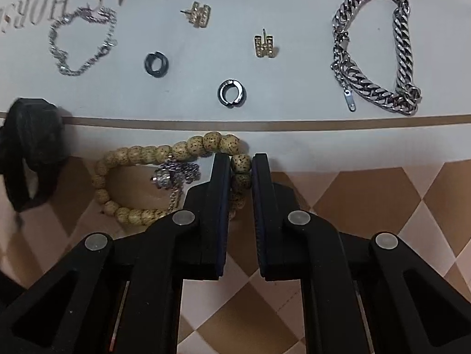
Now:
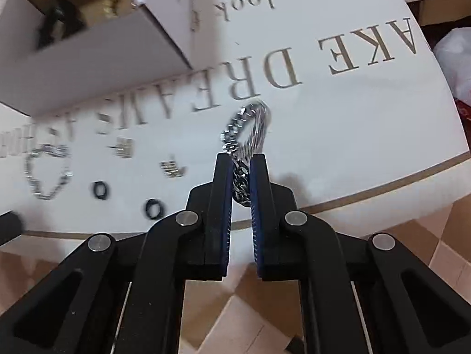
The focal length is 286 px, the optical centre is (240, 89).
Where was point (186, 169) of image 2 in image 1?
[278, 50]
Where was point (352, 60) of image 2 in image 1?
out of view
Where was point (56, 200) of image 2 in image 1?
[89, 76]
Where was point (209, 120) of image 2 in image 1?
[313, 0]
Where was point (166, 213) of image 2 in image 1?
[248, 100]
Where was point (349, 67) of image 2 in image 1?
out of view
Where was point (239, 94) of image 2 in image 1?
out of view
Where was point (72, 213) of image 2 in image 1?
[109, 93]
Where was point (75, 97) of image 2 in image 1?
out of view
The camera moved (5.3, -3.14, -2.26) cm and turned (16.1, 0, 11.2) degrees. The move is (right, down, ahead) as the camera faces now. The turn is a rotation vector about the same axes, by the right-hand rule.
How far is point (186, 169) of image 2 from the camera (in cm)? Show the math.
In image 1: (278, 50)
Lens distortion: small
With the camera's turn undone = (278, 50) rotated by (-16.1, 0, -11.2) degrees = (278, 124)
Disparity in x = 278 − 186 = 92 px
Pixels from centre = 278 − 240 = 38 px
Depth = (focal length × move right − pixels from centre × move ahead) ÷ disparity = (286 × 5.3 − 38 × (-2.26)) ÷ 92 = (1515.8 − (-85.88)) ÷ 92 = 1601.68 ÷ 92 = 17.4 cm
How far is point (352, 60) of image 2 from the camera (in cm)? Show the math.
In image 1: out of view, so can't triangulate
Depth by eye ≈ 17.0 cm
